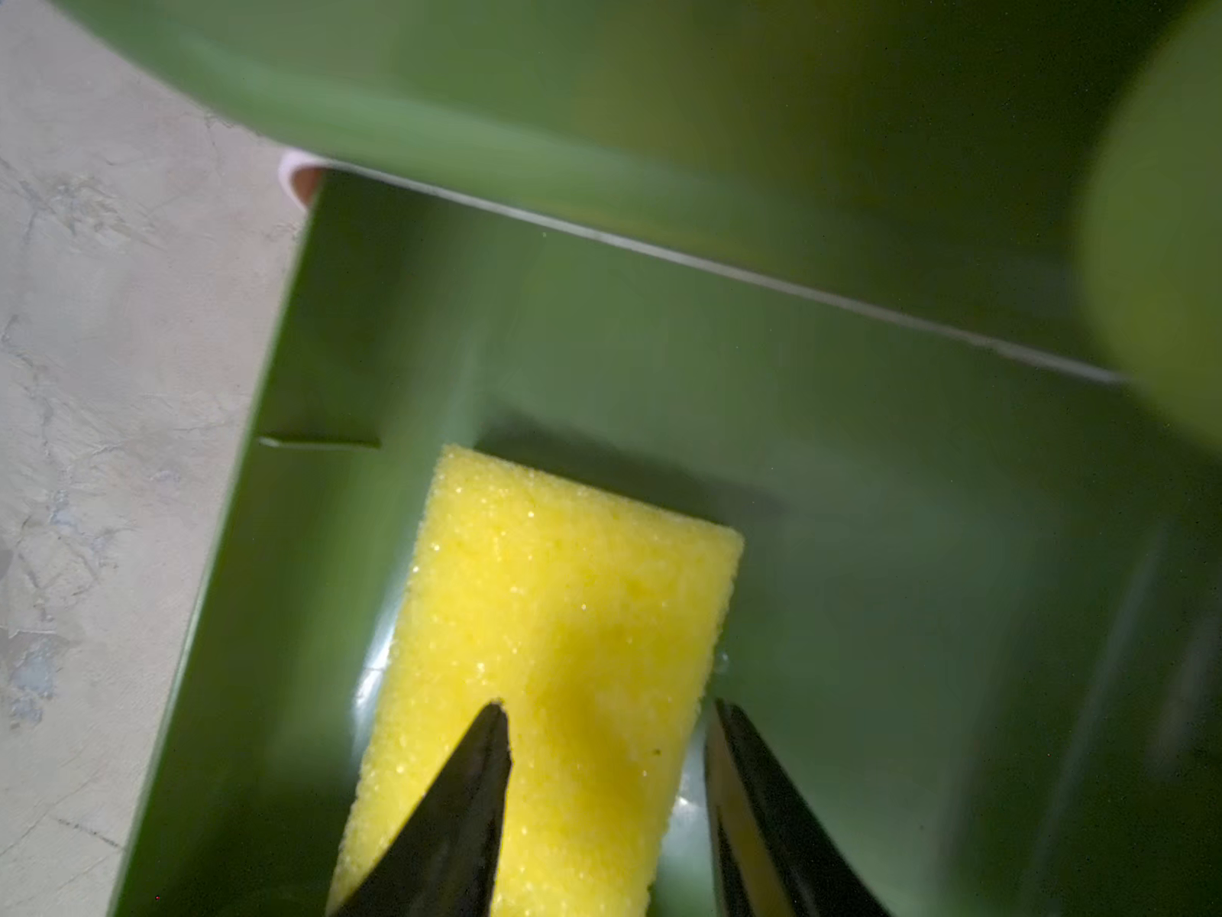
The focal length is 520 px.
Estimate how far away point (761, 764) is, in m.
0.08
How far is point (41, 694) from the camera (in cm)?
21.6
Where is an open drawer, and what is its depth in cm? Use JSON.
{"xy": [267, 620], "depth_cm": 11.4}
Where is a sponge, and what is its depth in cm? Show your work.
Pixel: (560, 635)
Edge pixels: (386, 675), (685, 754)
Size in pixels = sqrt((685 - 386)**2 + (754 - 675)**2) = 309 px
Physical size ~ 7.1 cm
Distance from the camera = focal length * physical size / size in pixels = 520 * 7.1 / 309 = 11.9 cm
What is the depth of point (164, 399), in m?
0.23
